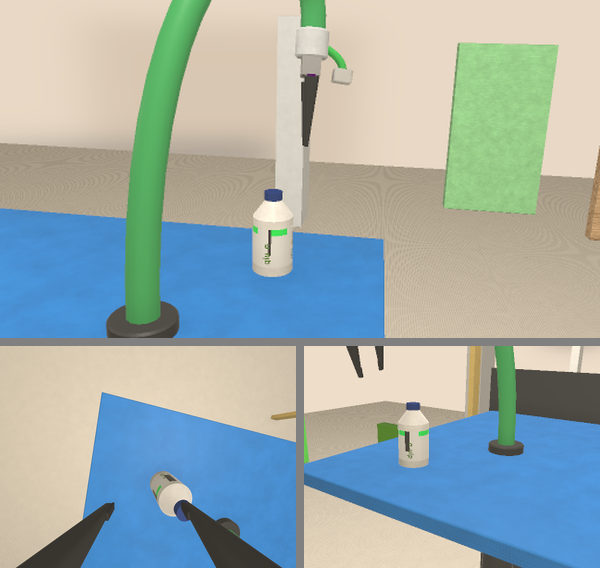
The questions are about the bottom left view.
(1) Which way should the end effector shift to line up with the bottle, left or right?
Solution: right
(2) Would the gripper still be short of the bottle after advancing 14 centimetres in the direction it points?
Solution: no
